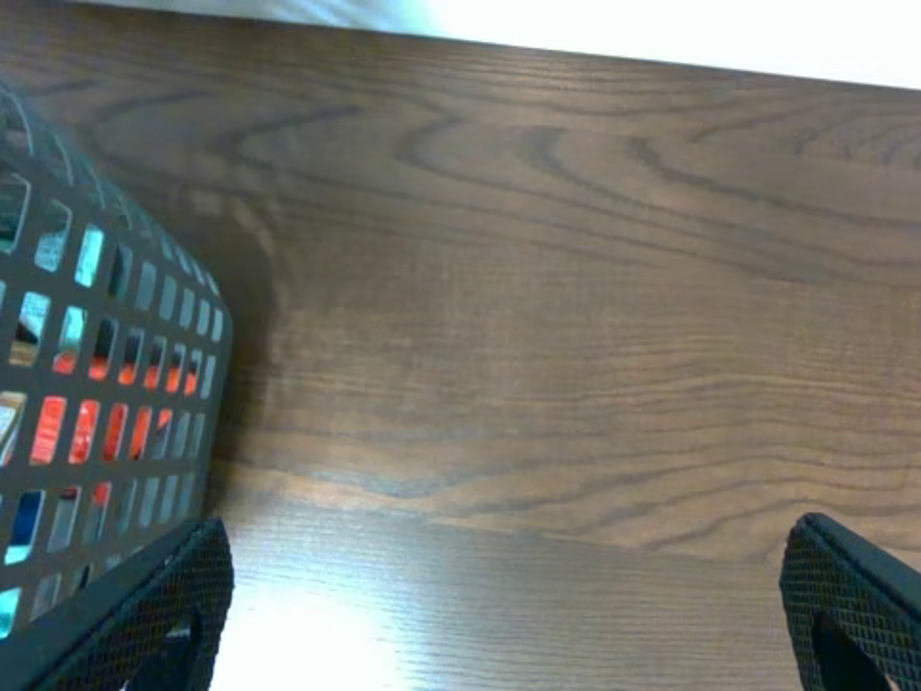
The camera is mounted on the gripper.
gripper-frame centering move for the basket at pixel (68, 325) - 0.172 metres to the left / 0.022 metres down
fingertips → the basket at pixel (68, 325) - 0.227 metres
